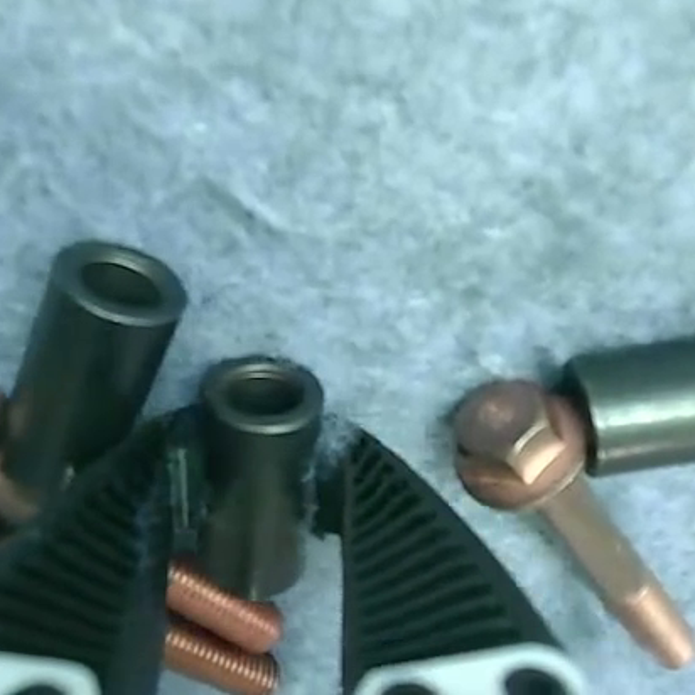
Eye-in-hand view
<question>If the arm must stay on the far side of the copper bolt near (x=518, y=432) from the black cylindrical metal sleeve near (x=260, y=400), which side of the copper bolt near (x=518, y=432) should it be on, right or left?</question>
<answer>right</answer>
<question>From this camera angle, which side of the black cylindrical metal sleeve near (x=260, y=400) should you search to find the copper bolt near (x=518, y=432): left or right?</question>
<answer>right</answer>
